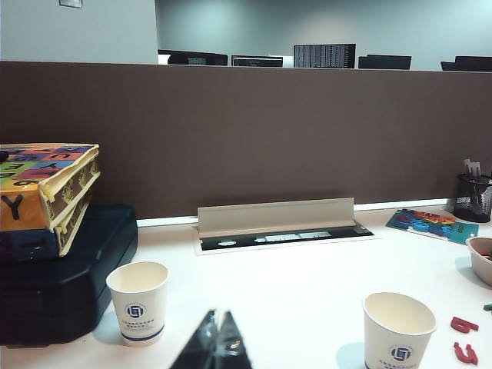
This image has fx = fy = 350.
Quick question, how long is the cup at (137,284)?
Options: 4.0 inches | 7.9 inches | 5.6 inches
4.0 inches
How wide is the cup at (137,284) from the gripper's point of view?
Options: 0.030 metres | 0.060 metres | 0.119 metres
0.060 metres
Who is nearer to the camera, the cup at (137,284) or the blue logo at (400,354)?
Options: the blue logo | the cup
the blue logo
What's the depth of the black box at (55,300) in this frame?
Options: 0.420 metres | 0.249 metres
0.420 metres
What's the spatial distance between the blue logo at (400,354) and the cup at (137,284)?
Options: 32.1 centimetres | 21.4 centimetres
32.1 centimetres
